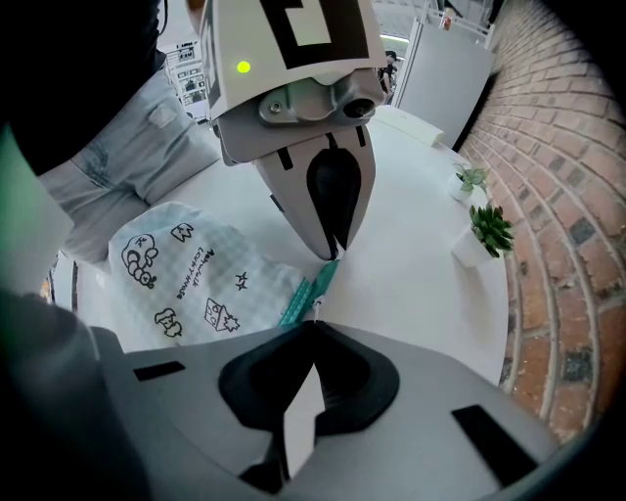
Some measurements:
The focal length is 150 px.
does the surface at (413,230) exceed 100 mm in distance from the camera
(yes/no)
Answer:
Yes.
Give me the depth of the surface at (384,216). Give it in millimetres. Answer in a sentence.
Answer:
The picture puts the surface at (384,216) at a depth of 189 mm.
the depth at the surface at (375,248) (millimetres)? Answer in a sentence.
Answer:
The surface at (375,248) appears at a camera distance of 161 mm.
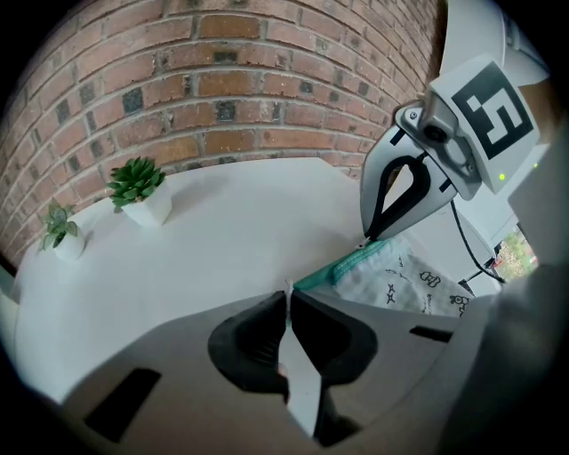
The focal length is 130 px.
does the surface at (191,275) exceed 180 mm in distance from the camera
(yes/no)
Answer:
No.
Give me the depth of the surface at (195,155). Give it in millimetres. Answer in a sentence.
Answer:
The picture puts the surface at (195,155) at a depth of 236 mm.
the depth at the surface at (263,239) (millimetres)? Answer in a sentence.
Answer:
The surface at (263,239) appears at a camera distance of 149 mm.
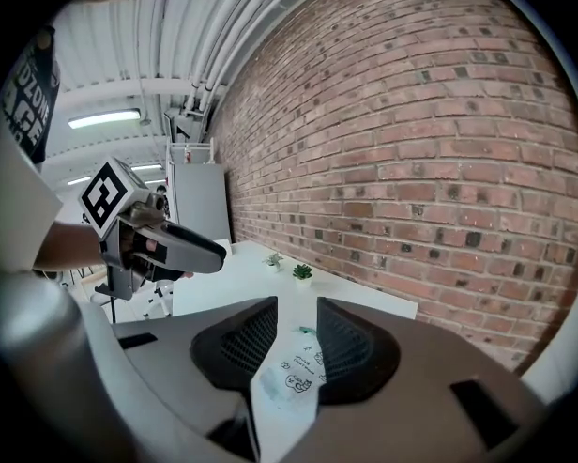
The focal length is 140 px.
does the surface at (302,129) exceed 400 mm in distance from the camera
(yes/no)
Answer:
Yes.
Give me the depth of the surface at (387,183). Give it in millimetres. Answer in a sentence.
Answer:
The picture puts the surface at (387,183) at a depth of 366 mm.
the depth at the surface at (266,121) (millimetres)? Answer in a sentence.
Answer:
The surface at (266,121) appears at a camera distance of 771 mm.
